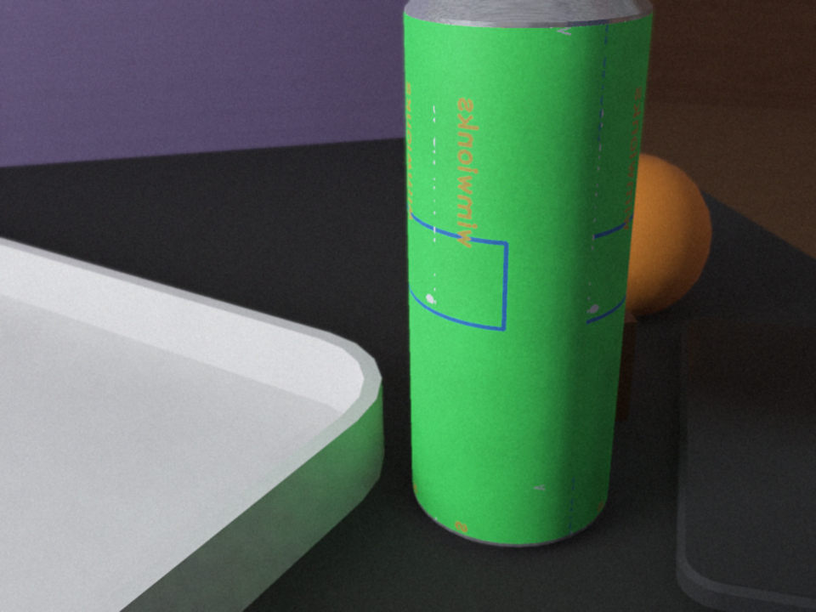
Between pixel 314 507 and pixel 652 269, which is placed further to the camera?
pixel 652 269

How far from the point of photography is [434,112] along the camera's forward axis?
0.190 m

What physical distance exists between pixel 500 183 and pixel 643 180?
0.149 metres

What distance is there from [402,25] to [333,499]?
1.316 ft

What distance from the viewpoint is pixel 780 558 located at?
0.215 meters

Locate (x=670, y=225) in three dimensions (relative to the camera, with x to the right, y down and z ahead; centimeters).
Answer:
(9.1, -2.8, 31.6)

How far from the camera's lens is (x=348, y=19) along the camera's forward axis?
561mm

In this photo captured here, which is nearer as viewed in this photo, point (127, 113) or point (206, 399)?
point (206, 399)

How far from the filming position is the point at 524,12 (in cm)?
17.4

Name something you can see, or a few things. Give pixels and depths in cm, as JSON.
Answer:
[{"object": "can", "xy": [519, 255], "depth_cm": 19.3}]

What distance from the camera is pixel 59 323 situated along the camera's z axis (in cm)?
34.8

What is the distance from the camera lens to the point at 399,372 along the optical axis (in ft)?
1.035

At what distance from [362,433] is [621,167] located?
0.100 m

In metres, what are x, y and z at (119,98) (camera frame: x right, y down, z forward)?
(-0.175, -0.126, 0.551)

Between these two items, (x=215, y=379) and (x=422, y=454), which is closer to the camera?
(x=422, y=454)

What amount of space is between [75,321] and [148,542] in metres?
0.143

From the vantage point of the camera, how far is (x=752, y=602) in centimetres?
20.6

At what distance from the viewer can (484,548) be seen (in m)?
0.232
